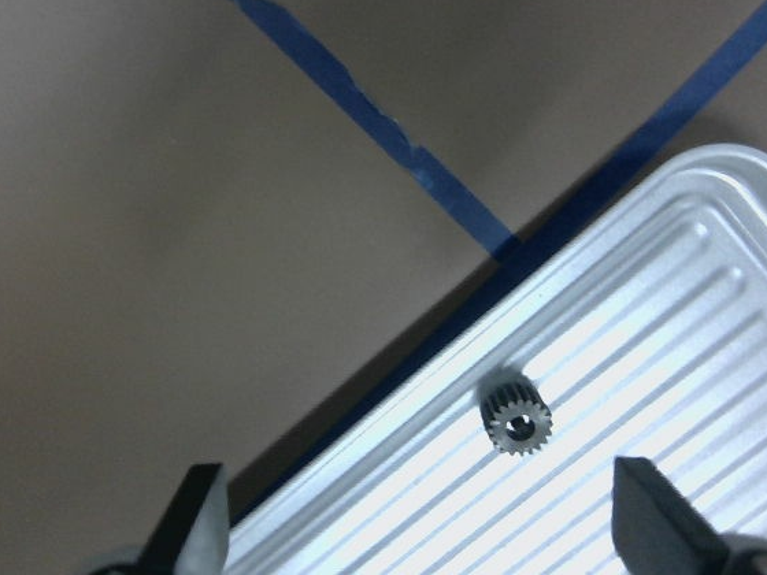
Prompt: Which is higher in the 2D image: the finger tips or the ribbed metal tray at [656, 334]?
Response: the ribbed metal tray at [656, 334]

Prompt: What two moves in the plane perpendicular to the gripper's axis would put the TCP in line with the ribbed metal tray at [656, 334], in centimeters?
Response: 8.5 cm right / 2.2 cm up

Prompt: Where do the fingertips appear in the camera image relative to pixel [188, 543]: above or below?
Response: above

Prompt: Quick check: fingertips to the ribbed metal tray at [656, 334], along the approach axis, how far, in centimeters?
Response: 5.6 cm

